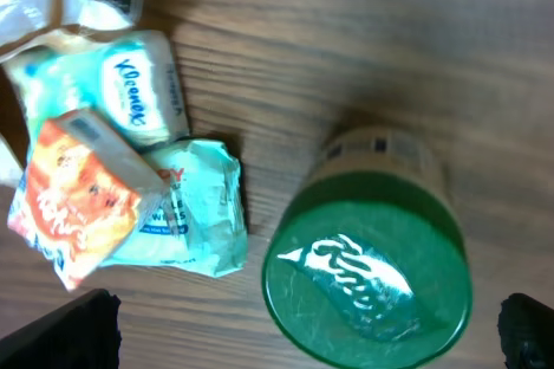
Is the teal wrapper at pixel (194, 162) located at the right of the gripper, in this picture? no
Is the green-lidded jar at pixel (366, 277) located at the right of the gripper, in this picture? yes
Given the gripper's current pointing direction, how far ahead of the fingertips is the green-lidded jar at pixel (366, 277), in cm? The green-lidded jar at pixel (366, 277): 1.3 cm.
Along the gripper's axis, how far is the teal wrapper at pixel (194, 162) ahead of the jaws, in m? I'd say 0.095 m.
